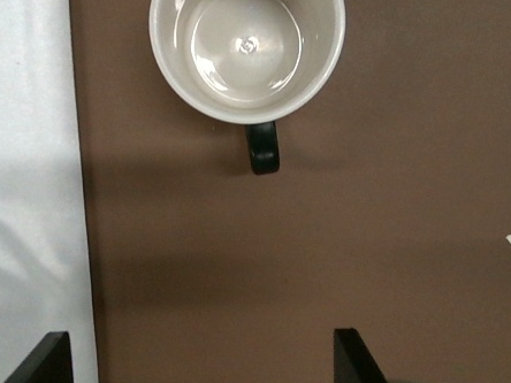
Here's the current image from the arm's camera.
what's the in-plane offset to the white mug near (248, 17) from the tool tip's line
Shift it 2.2 centimeters right and 14.8 centimeters up.
